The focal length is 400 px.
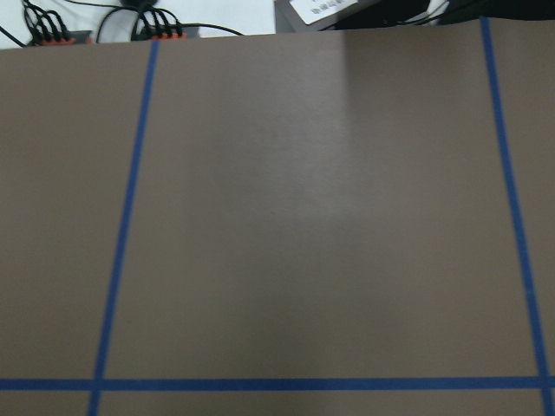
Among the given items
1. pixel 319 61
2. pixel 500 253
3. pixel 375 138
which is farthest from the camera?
pixel 319 61

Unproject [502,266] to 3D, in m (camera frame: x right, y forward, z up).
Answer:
(0.217, 0.385, -0.058)

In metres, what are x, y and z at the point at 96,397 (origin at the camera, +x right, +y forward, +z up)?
(-0.166, 0.365, -0.175)

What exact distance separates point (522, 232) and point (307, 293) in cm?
22.1

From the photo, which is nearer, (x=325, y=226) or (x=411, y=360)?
(x=411, y=360)

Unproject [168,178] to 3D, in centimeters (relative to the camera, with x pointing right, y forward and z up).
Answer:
(-11.9, 43.5, 3.0)

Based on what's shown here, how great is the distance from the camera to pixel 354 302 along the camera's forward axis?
38.1 cm

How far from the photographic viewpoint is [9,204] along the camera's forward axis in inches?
17.16

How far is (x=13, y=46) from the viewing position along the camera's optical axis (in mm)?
648

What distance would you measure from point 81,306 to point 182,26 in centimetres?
42.0

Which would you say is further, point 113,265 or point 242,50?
point 242,50

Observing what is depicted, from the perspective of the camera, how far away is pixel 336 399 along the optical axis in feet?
1.163

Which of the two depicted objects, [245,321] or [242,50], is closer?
[245,321]

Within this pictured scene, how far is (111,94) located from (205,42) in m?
0.130

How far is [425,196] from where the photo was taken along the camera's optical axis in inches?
16.27

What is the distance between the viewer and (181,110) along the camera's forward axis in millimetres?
464

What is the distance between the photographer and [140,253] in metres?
0.409

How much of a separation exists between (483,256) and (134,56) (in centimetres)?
45.6

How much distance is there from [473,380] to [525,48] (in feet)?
1.235

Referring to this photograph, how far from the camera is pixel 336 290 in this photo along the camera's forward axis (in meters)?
0.386

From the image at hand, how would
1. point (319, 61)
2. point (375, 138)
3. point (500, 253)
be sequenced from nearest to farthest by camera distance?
point (500, 253) < point (375, 138) < point (319, 61)

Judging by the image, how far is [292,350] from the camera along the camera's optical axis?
1.214 ft

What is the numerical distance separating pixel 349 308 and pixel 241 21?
484 millimetres
